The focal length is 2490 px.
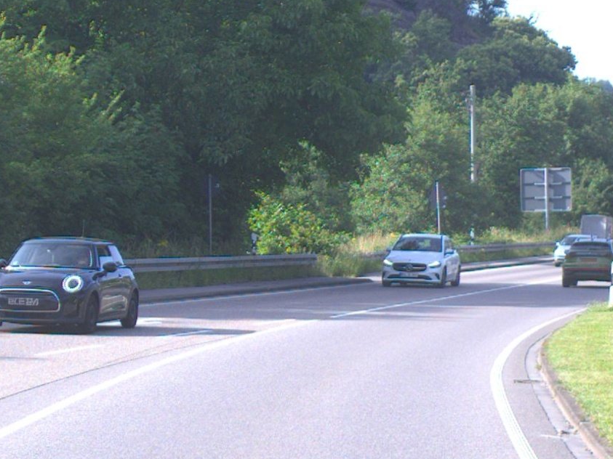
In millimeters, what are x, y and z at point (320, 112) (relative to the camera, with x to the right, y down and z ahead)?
(406, -3418, 73476)

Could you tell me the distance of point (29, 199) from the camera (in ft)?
169

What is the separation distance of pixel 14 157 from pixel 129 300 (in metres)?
10.7

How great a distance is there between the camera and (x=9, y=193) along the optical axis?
168 ft

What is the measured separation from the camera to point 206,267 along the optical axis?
61.6 meters

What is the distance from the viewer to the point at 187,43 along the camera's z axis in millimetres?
64189

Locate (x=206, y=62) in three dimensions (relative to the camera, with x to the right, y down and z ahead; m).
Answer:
(-2.57, -4.26, 64.10)

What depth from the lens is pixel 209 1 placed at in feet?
236

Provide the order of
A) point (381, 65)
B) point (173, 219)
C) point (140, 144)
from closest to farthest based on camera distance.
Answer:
point (140, 144), point (173, 219), point (381, 65)

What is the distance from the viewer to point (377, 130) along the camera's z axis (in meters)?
68.6

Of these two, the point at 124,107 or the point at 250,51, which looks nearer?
the point at 124,107

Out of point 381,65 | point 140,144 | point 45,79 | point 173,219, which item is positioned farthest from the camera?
point 381,65

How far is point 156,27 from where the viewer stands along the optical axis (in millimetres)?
67106

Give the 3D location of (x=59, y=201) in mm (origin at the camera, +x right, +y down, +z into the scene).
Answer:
(-5213, -581, 52558)

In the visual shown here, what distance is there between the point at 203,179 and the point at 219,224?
178cm

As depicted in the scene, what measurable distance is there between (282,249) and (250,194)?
211 cm

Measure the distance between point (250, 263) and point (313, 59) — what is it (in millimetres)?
6009

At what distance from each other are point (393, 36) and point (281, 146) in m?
5.00

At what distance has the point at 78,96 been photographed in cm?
5403

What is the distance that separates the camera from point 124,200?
58228mm

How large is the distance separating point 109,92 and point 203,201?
5.13 m

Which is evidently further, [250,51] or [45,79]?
[250,51]

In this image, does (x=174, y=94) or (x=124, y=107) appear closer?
(x=124, y=107)
